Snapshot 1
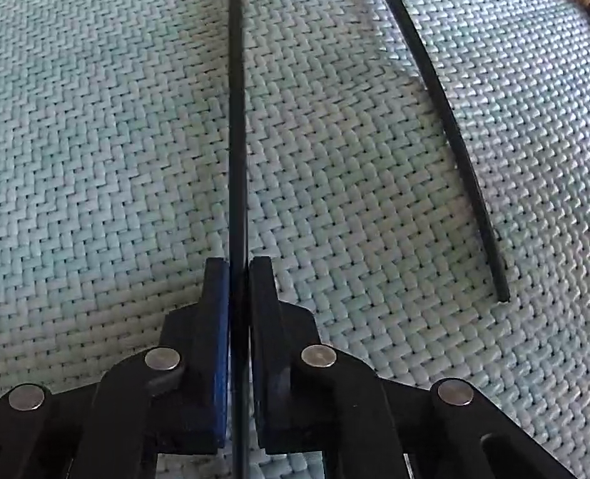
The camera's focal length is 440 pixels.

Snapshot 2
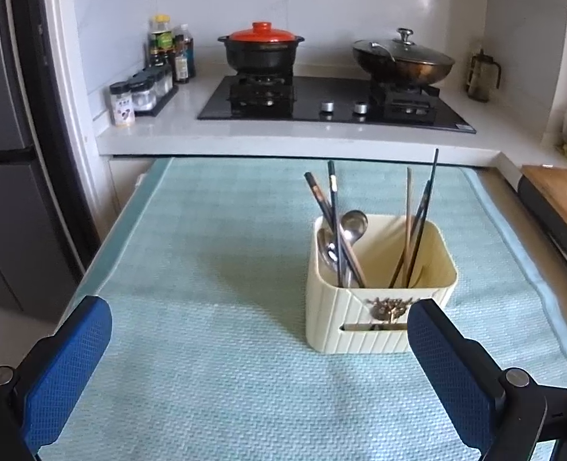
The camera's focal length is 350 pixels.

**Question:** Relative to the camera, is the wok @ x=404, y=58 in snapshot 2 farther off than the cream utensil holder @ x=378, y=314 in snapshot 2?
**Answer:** yep

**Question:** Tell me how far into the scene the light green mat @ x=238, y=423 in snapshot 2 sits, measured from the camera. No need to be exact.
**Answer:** 352 millimeters

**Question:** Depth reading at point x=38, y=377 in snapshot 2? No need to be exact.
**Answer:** 65 millimeters

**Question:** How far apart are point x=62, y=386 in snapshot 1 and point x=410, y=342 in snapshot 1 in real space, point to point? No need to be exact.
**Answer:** 105 millimeters

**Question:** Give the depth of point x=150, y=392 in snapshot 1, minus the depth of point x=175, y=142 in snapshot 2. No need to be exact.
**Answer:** -717 millimeters

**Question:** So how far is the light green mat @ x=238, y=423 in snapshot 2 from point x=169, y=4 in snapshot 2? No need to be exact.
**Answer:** 1303 millimeters

